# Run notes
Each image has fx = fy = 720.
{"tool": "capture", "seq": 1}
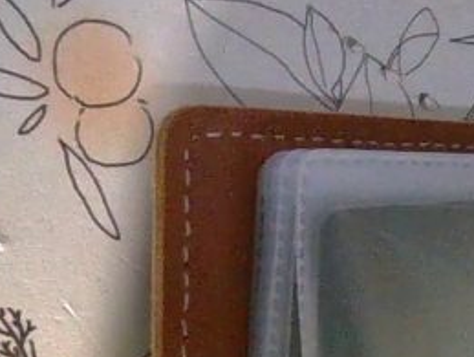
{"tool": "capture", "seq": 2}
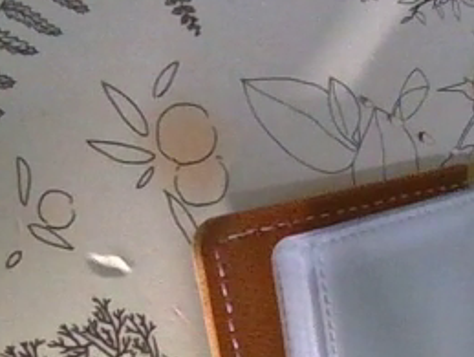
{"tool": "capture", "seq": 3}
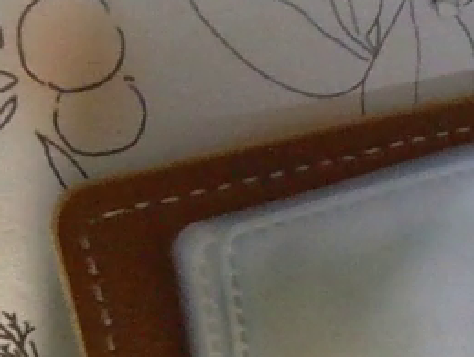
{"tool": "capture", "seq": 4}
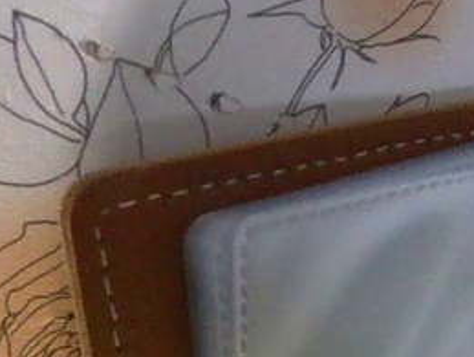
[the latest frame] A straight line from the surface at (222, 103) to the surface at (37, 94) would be 2.0 centimetres long.
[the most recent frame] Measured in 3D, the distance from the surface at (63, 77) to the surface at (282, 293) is 3.2 centimetres.
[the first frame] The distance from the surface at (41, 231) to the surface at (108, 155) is 1.2 centimetres.
